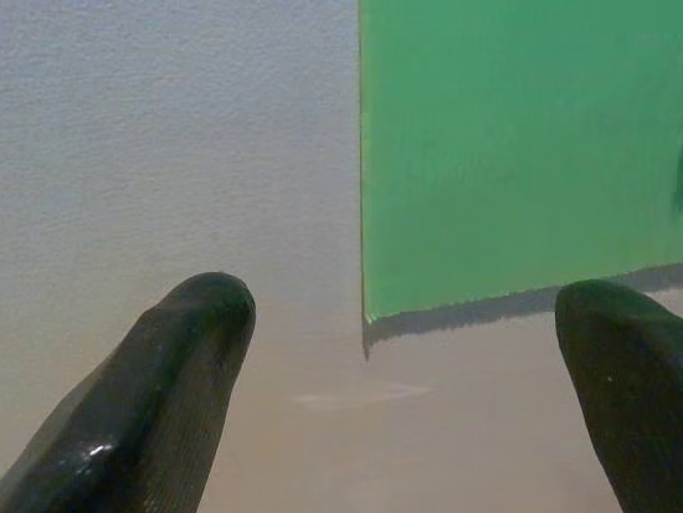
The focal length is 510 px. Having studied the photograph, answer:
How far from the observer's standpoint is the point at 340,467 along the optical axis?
400mm

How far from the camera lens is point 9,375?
274mm

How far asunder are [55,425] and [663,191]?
12.10 inches

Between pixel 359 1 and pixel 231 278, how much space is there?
0.137 meters

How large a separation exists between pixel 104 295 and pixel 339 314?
122mm

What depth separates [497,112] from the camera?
22.4 centimetres

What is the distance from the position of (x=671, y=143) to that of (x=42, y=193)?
30.0 centimetres

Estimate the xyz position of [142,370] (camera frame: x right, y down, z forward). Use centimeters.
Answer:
(-2.6, 1.5, 6.7)

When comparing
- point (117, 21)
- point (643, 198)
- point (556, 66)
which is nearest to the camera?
point (117, 21)

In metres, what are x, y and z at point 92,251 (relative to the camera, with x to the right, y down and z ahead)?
(-0.114, -0.002, 0.237)

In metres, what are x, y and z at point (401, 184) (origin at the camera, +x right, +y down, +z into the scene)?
(0.029, -0.034, 0.239)

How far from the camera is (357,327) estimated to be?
0.301 metres

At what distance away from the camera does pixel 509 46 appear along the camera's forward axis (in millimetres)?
205

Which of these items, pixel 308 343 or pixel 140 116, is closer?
pixel 140 116

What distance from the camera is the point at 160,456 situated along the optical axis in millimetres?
65

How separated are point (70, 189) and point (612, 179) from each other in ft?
0.859

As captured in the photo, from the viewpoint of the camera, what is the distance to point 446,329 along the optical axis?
31.8 cm

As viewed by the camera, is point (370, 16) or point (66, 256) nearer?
point (370, 16)

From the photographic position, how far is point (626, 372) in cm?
7.5

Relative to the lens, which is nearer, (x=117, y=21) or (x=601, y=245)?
(x=117, y=21)

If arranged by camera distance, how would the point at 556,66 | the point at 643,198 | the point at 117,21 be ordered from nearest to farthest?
the point at 117,21 < the point at 556,66 < the point at 643,198

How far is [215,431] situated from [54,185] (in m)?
0.169

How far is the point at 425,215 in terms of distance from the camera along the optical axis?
0.253m
